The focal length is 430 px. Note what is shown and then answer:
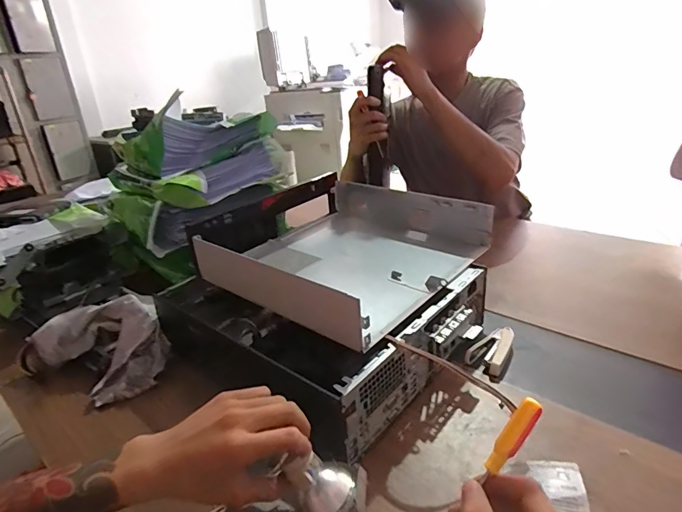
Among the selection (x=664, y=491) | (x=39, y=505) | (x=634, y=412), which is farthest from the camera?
(x=634, y=412)

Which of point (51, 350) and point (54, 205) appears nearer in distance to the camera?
point (51, 350)

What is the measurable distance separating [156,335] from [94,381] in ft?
0.332

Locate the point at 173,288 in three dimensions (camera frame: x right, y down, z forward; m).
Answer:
(-0.263, 0.050, 0.671)

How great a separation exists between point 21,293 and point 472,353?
836 mm

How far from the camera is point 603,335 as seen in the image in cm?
68.7

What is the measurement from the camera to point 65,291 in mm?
775

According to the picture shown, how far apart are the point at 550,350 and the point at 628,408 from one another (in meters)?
0.118

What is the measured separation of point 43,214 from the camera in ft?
3.355

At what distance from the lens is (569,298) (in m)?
0.741

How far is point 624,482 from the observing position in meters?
0.421

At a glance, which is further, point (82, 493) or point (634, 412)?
point (634, 412)

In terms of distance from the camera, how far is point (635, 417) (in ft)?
1.616

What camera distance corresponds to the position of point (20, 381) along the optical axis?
0.653 m

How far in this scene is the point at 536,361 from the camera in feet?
1.934

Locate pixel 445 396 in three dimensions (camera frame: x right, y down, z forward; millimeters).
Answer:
(133, 178, 548)

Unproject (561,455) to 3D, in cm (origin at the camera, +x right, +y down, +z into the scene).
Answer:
(22.9, 20.8, 45.2)

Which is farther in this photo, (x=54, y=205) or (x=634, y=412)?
(x=54, y=205)

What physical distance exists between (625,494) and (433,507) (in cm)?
18.0

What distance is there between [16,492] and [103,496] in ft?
0.248

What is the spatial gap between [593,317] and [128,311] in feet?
2.461

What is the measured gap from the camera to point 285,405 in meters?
0.375

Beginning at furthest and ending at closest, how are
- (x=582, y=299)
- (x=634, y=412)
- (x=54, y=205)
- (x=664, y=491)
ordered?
(x=54, y=205) → (x=582, y=299) → (x=634, y=412) → (x=664, y=491)
